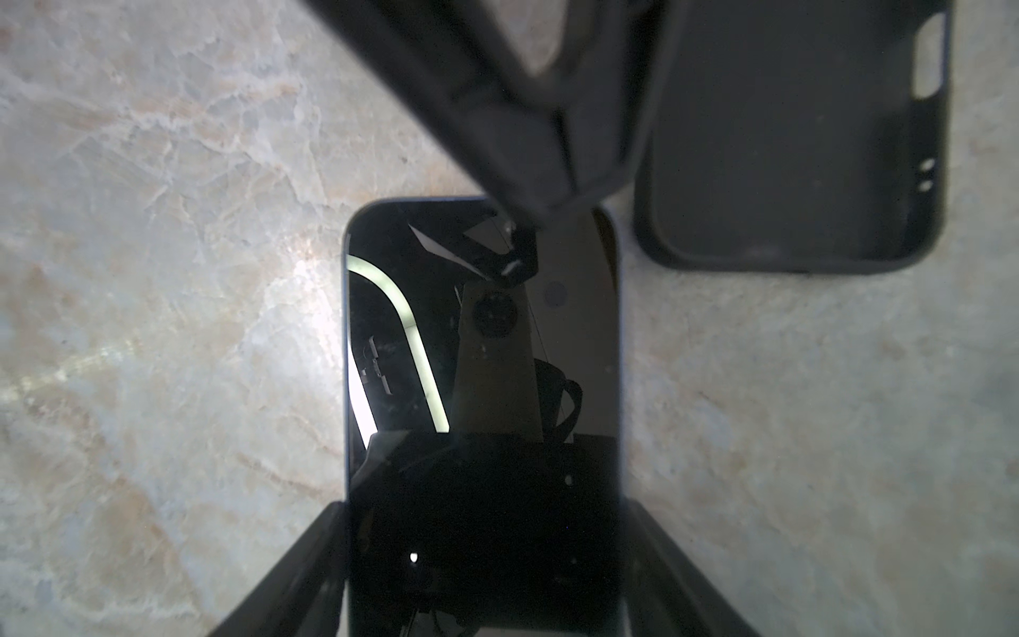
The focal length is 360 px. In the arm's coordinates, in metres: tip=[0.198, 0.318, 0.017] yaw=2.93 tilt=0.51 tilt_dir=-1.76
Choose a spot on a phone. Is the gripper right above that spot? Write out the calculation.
Phone: pixel (525, 410)
Spot straight below the gripper: (479, 513)
Error right in the picture ≈ 0.012 m
Error up in the picture ≈ 0.029 m
Picture right, in the arm's axes = (cos(yaw), sin(yaw)) = (cos(2.93), sin(2.93)) = (-0.978, 0.210)
Picture up, in the arm's axes = (-sin(yaw), cos(yaw)) = (-0.210, -0.978)
Move = error right · picture right + error up · picture up = 0.012 · (-0.978, 0.210) + 0.029 · (-0.210, -0.978) = (-0.018, -0.026) m
Goal = tip + move = (0.198, 0.318) + (-0.018, -0.026) = (0.180, 0.292) m
Distance to move = √((-0.018)² + (-0.026)²) = 0.032 m
Lined up (within 0.02 m)? 0.032 ≥ 0.02, so no
